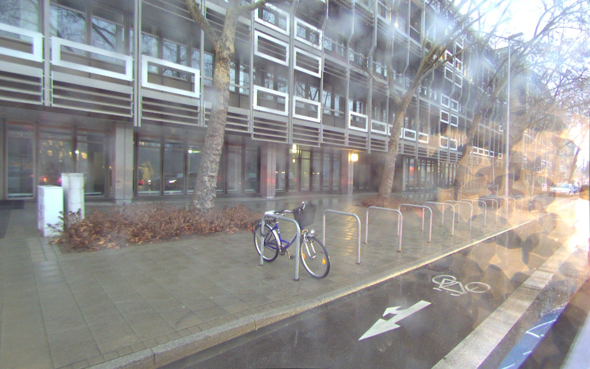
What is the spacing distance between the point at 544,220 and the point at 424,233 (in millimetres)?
11137

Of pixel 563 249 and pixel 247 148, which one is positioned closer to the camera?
pixel 563 249

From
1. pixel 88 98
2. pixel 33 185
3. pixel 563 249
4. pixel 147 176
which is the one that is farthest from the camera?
pixel 147 176

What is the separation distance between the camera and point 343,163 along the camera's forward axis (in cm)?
2235

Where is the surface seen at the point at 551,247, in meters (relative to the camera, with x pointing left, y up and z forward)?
(-6.07, -1.50, 7.11)

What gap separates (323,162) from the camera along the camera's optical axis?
79.2 ft

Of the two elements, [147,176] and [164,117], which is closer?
[164,117]

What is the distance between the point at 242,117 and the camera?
45.4 ft

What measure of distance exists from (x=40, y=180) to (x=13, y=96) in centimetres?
420

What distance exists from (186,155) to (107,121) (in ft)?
16.2

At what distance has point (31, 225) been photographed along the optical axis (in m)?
7.30

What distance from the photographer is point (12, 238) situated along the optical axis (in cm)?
600

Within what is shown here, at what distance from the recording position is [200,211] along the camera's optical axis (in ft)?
27.5

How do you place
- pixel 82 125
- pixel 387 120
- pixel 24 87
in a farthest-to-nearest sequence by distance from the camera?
1. pixel 387 120
2. pixel 82 125
3. pixel 24 87

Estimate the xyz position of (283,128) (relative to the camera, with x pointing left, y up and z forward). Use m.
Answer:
(0.41, 2.82, 17.00)

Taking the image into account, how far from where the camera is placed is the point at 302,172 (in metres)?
26.0

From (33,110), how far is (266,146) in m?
9.97

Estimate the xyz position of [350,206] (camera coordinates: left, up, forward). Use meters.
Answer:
(-2.71, -1.15, 14.04)

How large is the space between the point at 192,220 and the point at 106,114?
683 centimetres

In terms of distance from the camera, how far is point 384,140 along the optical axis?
79.9 ft

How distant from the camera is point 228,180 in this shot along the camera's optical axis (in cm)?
2031

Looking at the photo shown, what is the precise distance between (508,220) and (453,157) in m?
22.6

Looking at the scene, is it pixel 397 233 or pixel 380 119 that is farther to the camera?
pixel 380 119
